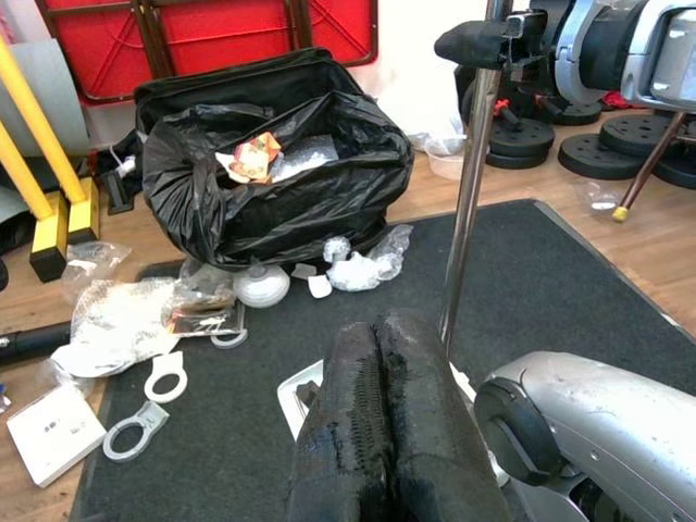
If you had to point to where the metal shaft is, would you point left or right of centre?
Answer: right
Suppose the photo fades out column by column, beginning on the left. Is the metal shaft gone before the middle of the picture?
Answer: no
